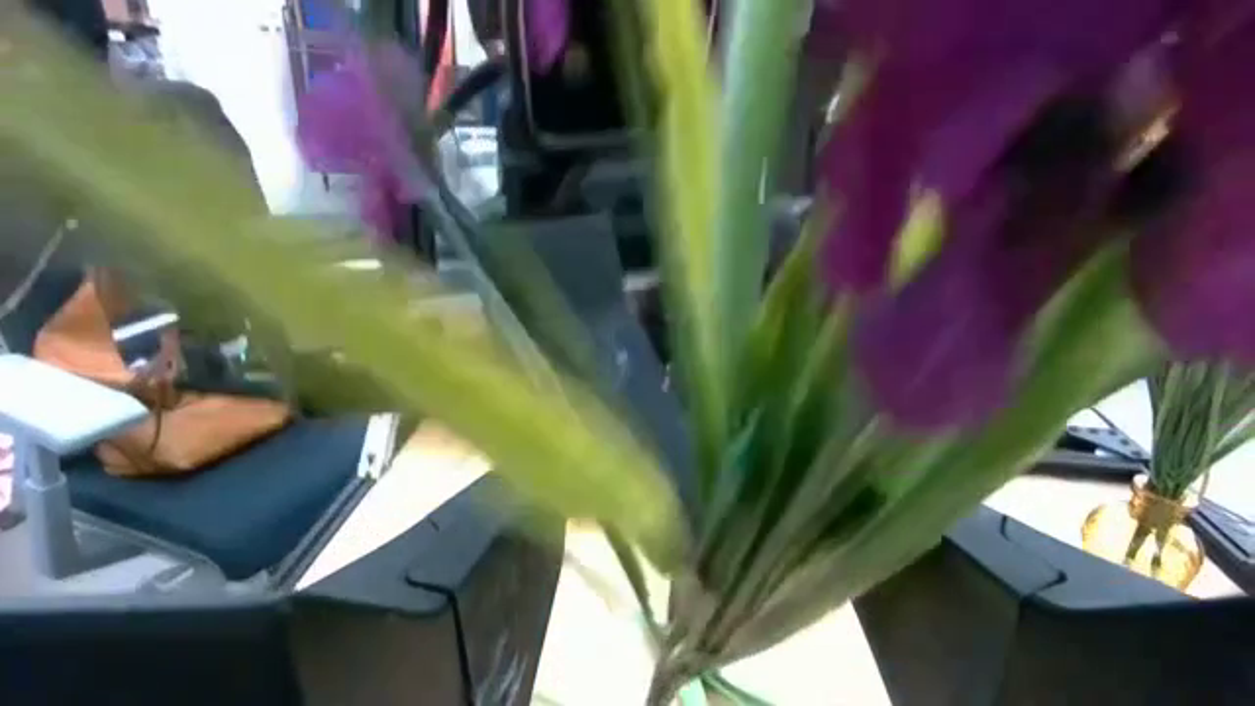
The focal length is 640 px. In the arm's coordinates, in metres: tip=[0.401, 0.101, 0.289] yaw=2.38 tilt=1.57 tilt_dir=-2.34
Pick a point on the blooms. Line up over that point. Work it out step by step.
Blooms: pixel (1020, 177)
Going straight down, the gripper lands: below the image
Offset right in the image ≈ 0.016 m
Offset up in the image ≈ -0.048 m (measured in the arm's xy plane; from this camera angle, the point appears above the landing spot)
Image right, in the arm's axes = (cos(yaw), sin(yaw)) = (cos(2.38), sin(2.38)) = (-0.724, 0.690)
Image up, in the arm's axes = (-sin(yaw), cos(yaw)) = (-0.690, -0.724)
Move = offset right × image right + offset up × image up = 0.016 × (-0.724, 0.690) + (-0.048) × (-0.690, -0.724) = (0.022, 0.046) m
Target = tip + move = (0.401, 0.101) + (0.022, 0.046) = (0.423, 0.147) m
Distance to move = √(0.022² + 0.046²) = 0.051 m
Lined up to begin with (within 0.02 m)? 0.051 ≥ 0.02, so no
